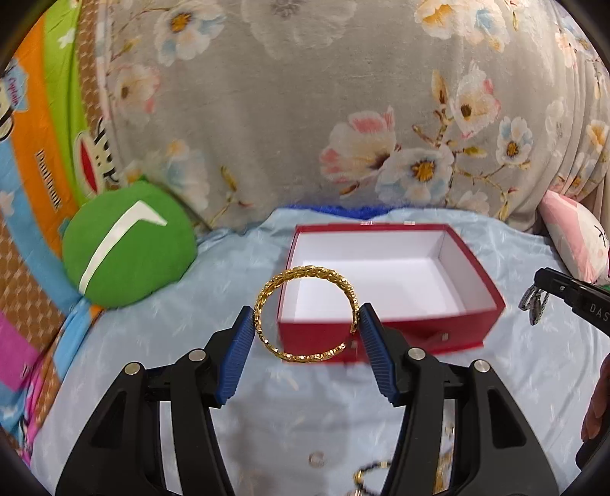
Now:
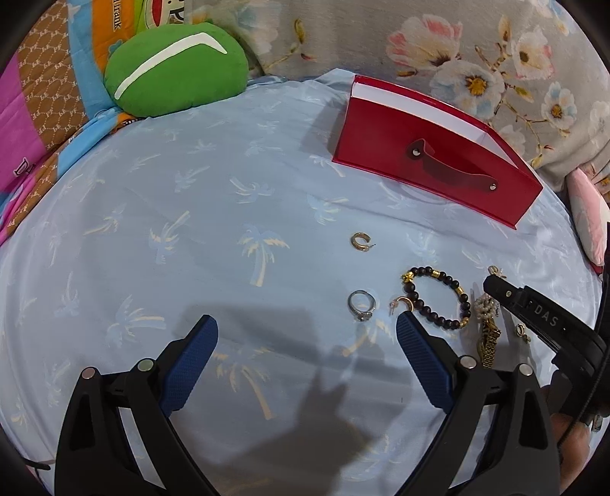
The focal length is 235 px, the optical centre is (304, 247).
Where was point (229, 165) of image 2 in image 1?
hidden
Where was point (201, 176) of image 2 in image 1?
hidden
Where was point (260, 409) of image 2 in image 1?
out of view
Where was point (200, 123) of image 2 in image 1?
[164, 327]
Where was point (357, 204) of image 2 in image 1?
[312, 420]
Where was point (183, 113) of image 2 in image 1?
[147, 305]
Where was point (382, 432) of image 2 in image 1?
out of view
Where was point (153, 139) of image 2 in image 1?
[129, 349]
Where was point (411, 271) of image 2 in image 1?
[360, 470]
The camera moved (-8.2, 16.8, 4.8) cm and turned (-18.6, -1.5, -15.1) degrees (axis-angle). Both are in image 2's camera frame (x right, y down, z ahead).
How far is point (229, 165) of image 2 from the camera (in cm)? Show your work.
Match in image 1: hidden, so can't triangulate
Depth ~ 25.8 cm
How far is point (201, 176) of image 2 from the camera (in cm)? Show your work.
Match in image 1: hidden, so can't triangulate
Depth ~ 24.0 cm
